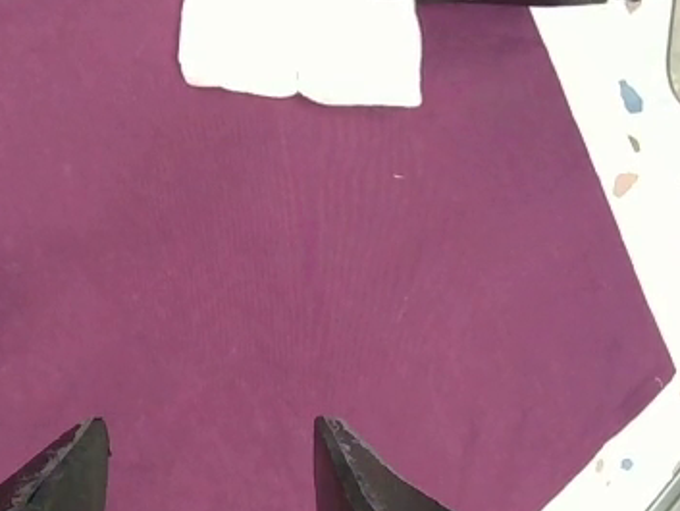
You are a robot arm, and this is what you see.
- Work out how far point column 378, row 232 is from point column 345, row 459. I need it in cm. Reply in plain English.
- A string stretched from point column 378, row 232 to point column 345, row 459 would measure 20.9 centimeters.
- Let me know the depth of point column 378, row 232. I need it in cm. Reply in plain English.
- In this image, the depth of point column 378, row 232 is roughly 32.1 centimeters.
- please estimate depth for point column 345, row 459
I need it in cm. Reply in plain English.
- Measured from the camera, point column 345, row 459 is 11.6 centimeters away.
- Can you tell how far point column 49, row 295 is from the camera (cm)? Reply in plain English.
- Measured from the camera, point column 49, row 295 is 24.8 centimeters away.
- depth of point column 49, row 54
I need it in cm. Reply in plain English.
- The z-distance from the camera to point column 49, row 54 is 24.8 centimeters.
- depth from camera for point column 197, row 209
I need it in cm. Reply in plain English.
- The z-distance from the camera to point column 197, row 209 is 27.7 centimeters.
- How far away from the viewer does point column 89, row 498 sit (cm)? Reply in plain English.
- Point column 89, row 498 lies at roughly 12.1 centimeters from the camera.
